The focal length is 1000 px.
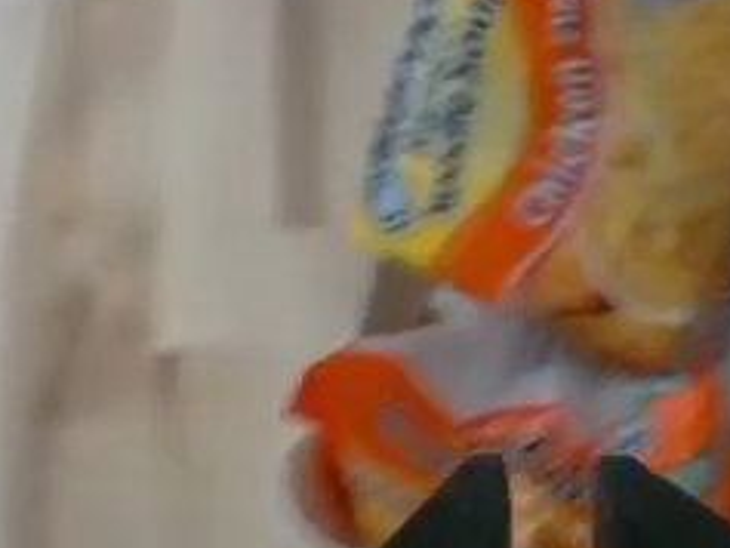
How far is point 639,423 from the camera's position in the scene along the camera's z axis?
0.738ft

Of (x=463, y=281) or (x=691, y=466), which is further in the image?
(x=463, y=281)

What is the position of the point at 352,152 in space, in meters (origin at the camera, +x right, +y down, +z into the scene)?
(-0.004, -0.046, 0.387)

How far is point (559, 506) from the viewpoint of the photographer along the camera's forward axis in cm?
21.8

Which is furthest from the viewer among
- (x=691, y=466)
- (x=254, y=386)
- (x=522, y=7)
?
(x=254, y=386)

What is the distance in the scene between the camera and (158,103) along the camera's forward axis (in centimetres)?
41.4

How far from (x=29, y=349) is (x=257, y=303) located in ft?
0.276

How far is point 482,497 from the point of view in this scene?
9.1cm

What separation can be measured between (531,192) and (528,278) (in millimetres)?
21

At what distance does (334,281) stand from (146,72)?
13.1 cm

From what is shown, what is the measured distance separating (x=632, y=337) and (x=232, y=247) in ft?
0.586

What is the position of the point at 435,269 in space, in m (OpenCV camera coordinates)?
(0.018, -0.001, 0.252)

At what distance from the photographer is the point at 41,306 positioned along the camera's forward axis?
37.9cm

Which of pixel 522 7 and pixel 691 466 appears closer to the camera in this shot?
pixel 691 466

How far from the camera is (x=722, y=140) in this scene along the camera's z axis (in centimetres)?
23.7

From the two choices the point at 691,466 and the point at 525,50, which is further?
the point at 525,50

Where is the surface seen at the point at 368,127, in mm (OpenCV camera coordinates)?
(2, -56, 392)

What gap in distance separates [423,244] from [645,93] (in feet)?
0.216

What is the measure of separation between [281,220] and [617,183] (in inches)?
6.57

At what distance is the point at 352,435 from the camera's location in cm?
22.4

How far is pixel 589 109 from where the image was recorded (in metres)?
0.241

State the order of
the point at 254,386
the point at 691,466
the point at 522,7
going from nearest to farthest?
the point at 691,466 → the point at 522,7 → the point at 254,386

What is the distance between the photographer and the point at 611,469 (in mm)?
98
